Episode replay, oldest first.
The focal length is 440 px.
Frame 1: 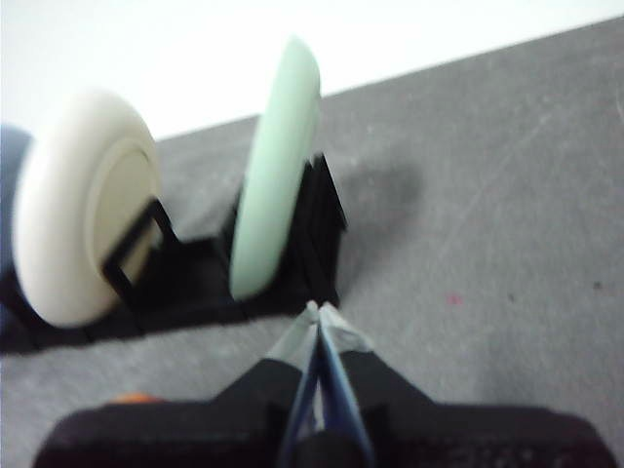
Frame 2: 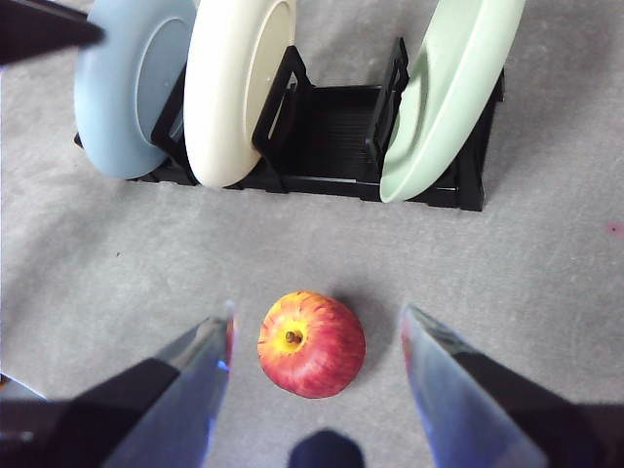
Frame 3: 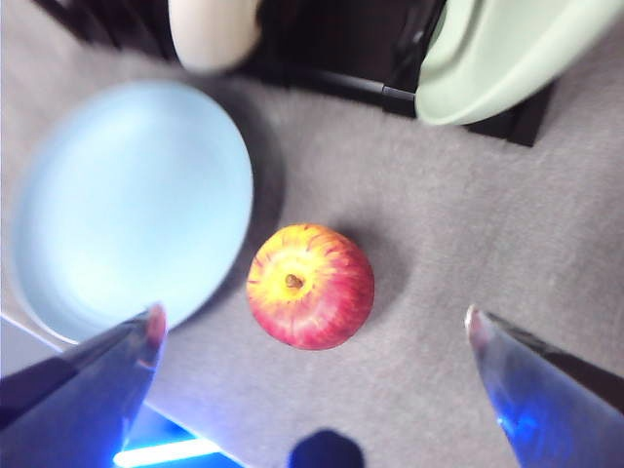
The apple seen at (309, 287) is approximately 6.9 centimeters in width.
